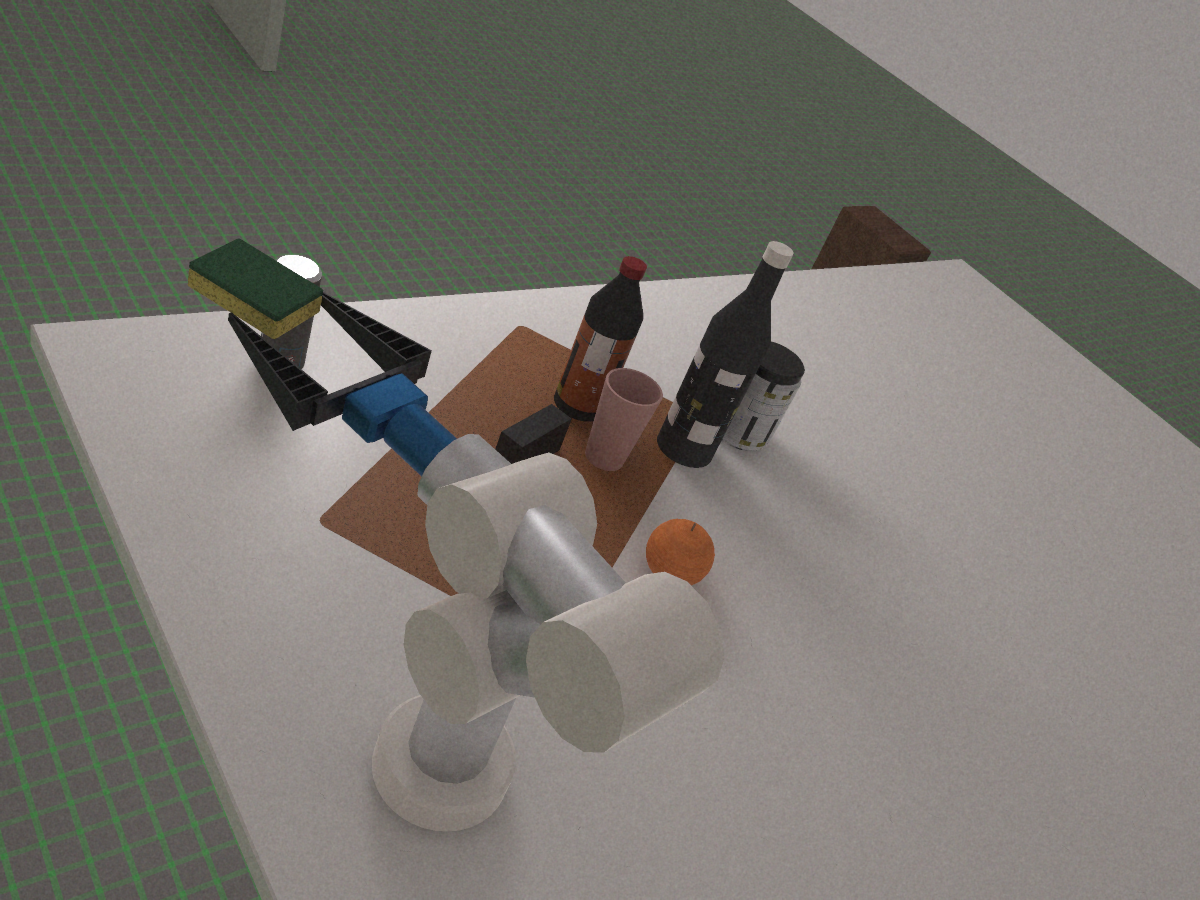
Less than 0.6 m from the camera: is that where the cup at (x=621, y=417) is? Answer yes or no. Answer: no
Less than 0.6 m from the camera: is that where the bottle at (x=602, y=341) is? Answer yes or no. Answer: no
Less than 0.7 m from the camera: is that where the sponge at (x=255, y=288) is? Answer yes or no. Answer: no
